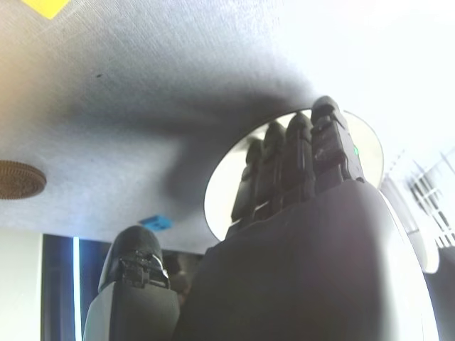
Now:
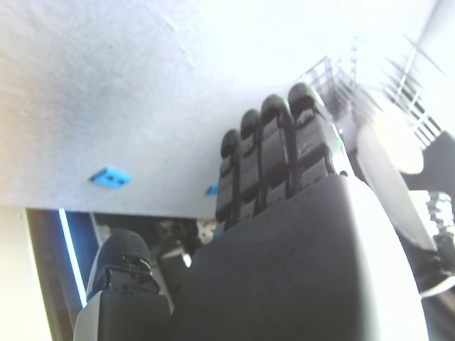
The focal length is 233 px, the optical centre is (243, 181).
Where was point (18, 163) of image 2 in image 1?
[90, 208]
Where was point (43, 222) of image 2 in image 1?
hidden
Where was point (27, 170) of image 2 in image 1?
[93, 213]
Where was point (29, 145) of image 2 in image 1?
[108, 197]
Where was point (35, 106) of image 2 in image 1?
[133, 174]
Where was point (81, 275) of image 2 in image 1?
[81, 292]
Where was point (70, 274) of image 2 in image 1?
[72, 289]
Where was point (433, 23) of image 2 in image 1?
out of view
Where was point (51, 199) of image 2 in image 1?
[96, 233]
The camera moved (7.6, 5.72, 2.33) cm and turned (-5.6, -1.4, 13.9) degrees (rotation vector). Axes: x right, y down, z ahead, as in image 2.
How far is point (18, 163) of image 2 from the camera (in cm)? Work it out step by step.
Match in image 1: (90, 208)
Lens distortion: small
Without the rotation = (90, 208) rotated by (5.6, 1.4, -13.9) degrees = (108, 219)
Disparity in x = 108 - 18 = 90 px
Pixels from centre = 108 - 243 = -135 px
Depth = (focal length × move right - pixels from centre × move ahead) / disparity = (233 × 7.6 - (-135) × 2.33) / 90 = (1770.8 - (-314.55)) / 90 = 2085.35 / 90 = 23.2 cm
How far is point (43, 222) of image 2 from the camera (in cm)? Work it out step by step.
Match in image 1: hidden, so can't triangulate
Depth ≈ 49.1 cm
